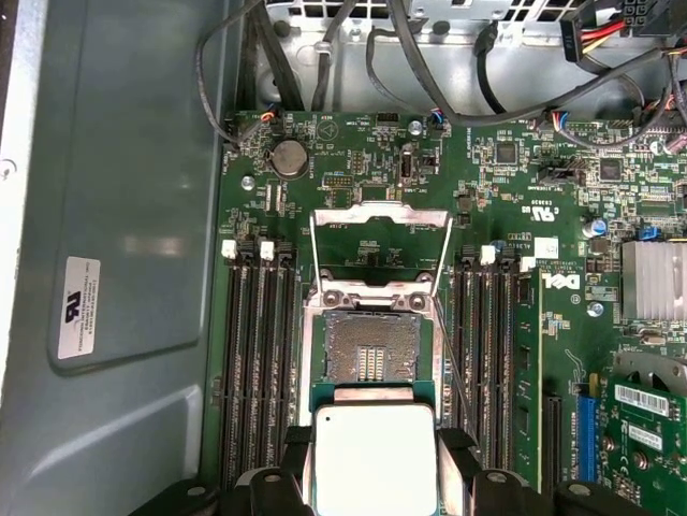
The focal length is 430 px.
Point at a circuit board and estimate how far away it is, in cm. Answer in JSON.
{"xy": [530, 301], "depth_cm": 20.9}
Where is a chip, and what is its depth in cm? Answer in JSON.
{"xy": [609, 167], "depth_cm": 23.7}
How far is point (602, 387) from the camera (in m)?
0.209
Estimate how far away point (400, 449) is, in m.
0.136
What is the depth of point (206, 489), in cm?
10.0
